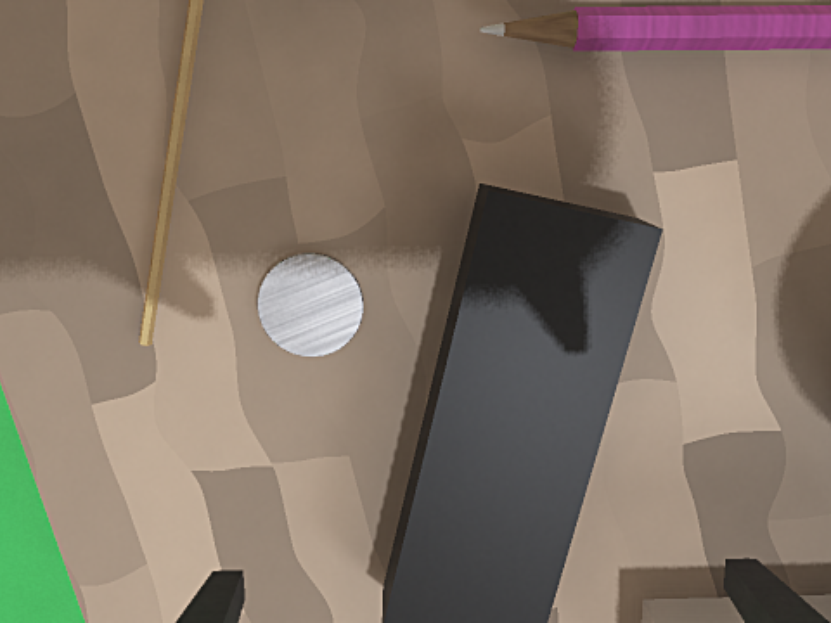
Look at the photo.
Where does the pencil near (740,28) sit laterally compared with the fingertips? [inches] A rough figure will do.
right 2 inches
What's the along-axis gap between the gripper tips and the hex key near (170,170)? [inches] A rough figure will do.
3 inches
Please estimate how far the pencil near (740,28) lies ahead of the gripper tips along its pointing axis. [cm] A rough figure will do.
7 centimetres
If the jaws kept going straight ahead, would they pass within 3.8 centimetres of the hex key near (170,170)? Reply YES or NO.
NO
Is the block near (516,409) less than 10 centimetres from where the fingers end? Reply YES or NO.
YES
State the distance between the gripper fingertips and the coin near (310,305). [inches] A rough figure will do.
3 inches
